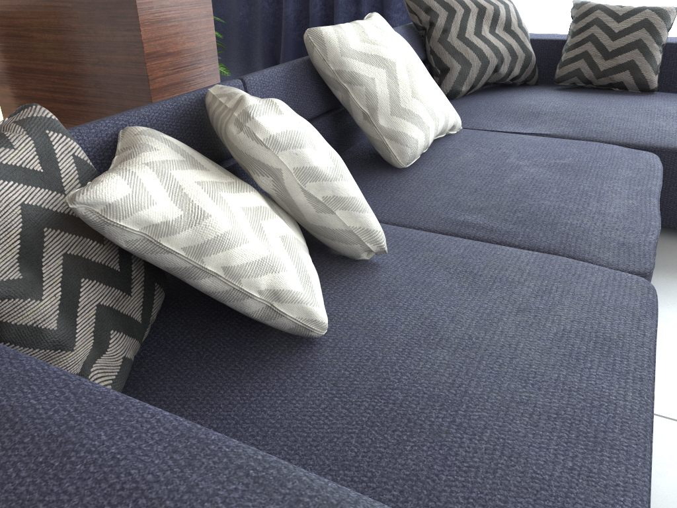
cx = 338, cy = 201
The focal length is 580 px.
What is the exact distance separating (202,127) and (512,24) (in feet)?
5.57

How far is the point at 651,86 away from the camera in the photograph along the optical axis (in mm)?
2304

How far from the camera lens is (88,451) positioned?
47cm

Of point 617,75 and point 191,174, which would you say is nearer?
point 191,174

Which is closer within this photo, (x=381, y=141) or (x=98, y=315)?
(x=98, y=315)

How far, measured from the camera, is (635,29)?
7.72 feet

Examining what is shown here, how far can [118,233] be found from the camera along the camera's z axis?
757 millimetres

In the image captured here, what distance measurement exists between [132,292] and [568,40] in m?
2.22

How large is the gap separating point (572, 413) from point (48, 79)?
2.66 meters

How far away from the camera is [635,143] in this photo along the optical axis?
183 centimetres

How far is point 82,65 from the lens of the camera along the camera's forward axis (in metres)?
2.54

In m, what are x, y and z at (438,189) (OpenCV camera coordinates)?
(0.25, -0.03, 1.49)

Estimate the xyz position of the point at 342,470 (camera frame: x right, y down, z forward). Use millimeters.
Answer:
(5, 312, 679)

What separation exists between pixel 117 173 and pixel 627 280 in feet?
2.98

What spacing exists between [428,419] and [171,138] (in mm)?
641

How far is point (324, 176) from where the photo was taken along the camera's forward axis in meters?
1.06

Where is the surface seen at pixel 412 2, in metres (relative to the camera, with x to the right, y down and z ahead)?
(0.31, -0.82, 2.39)

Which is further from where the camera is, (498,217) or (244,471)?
(498,217)

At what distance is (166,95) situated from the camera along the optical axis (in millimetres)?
2501

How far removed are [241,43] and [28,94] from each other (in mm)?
1626

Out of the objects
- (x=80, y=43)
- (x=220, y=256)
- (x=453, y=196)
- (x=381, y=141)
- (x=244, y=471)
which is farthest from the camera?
(x=80, y=43)

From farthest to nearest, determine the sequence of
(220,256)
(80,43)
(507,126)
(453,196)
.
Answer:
1. (80,43)
2. (507,126)
3. (453,196)
4. (220,256)

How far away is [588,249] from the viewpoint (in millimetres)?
1202
